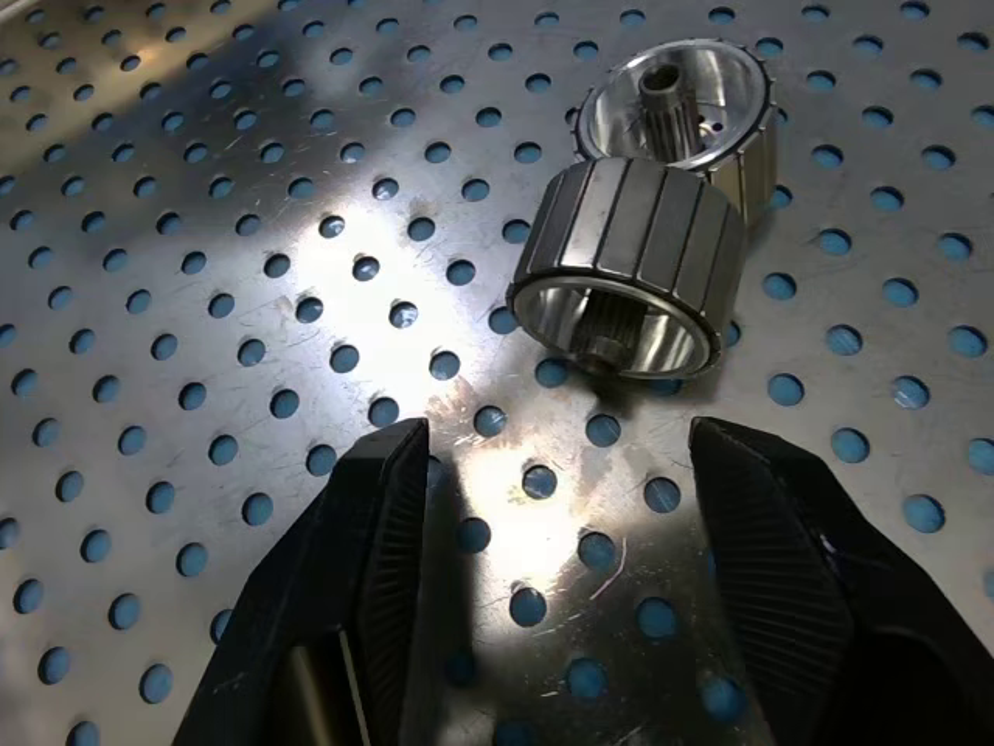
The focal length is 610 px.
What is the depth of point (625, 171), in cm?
9.1
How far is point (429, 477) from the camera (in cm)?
11.1
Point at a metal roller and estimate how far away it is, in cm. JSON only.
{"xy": [629, 268], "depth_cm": 8.4}
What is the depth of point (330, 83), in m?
0.15
